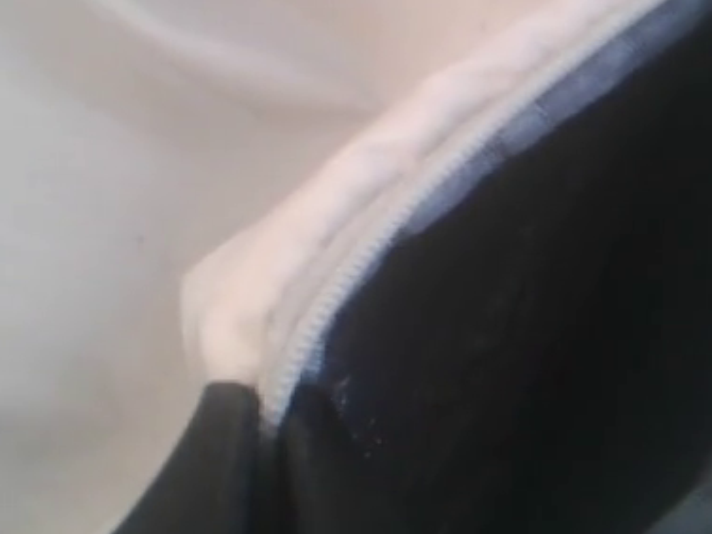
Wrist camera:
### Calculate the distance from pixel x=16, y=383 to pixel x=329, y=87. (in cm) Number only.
12.5

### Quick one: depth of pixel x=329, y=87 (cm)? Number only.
27.0

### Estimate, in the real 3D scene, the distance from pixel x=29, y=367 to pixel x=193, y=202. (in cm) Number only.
6.8

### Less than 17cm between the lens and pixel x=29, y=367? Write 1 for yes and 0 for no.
0

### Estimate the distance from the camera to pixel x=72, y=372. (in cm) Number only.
26.7

